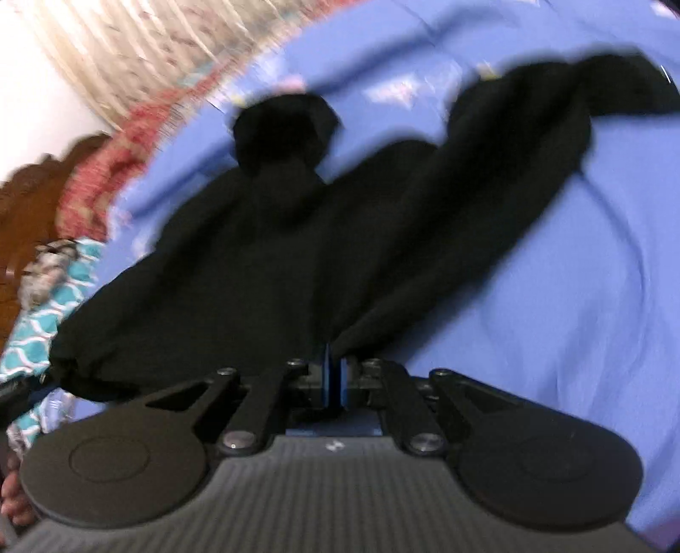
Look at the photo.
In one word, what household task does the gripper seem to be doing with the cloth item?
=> Folding
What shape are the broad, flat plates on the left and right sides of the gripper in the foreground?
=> They are rounded, like discs.
Depth-wise, which is further back, the spot at (349,388) or the spot at (466,55)?
=> the spot at (466,55)
Is the spot at (153,209) located more distant from the camera compared to the spot at (555,99)?
=> yes
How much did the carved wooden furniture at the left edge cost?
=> The photo can't show what it cost, so I can't tell.
hey which is further back, the spot at (529,213) or the spot at (161,79)
=> the spot at (161,79)
Looking at this photo, what's the depth of the blue bedsheet near (574,277)? Report lengths in centimeters.
=> 13.6 cm
